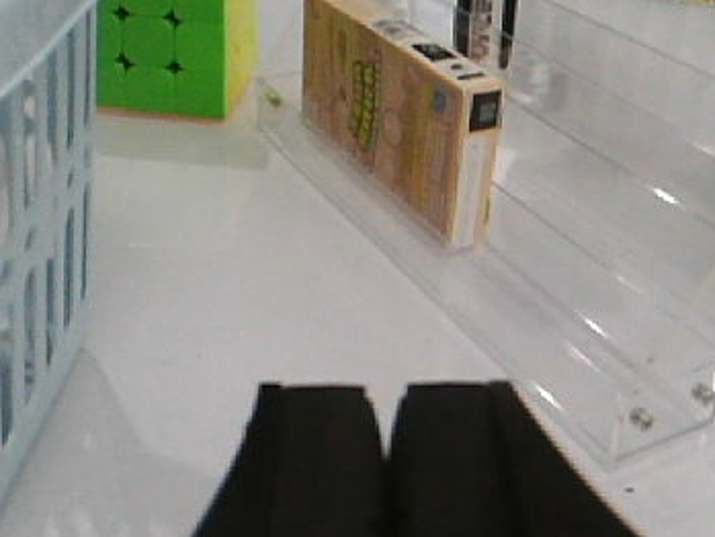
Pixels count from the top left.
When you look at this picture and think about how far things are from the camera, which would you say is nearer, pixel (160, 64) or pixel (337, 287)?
Pixel (337, 287).
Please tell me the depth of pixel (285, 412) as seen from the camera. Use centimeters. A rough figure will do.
Roughly 11 centimeters.
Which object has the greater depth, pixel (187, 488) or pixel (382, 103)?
Pixel (382, 103).
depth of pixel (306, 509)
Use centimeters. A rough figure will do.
Roughly 9 centimeters.
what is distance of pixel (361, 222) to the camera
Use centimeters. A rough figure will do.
Roughly 50 centimeters.
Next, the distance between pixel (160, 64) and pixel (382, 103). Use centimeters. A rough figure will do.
Roughly 15 centimeters.
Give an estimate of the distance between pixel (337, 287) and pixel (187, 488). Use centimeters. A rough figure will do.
Roughly 13 centimeters.
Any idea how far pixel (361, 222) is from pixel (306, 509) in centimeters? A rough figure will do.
Roughly 41 centimeters.
